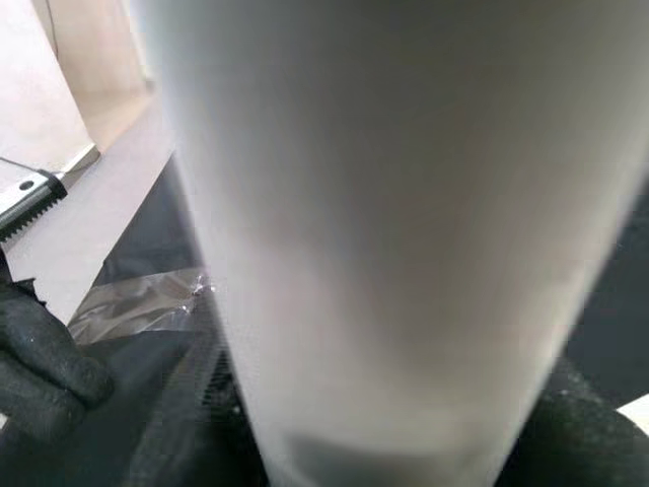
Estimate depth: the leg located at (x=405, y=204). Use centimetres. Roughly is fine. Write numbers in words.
Four centimetres.
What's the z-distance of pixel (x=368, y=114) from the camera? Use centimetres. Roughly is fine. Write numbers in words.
Four centimetres.
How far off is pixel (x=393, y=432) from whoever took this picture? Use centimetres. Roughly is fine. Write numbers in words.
Six centimetres.
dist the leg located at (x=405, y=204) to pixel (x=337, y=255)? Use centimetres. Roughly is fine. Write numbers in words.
One centimetre.
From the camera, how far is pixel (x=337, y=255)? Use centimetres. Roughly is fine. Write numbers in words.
Five centimetres.
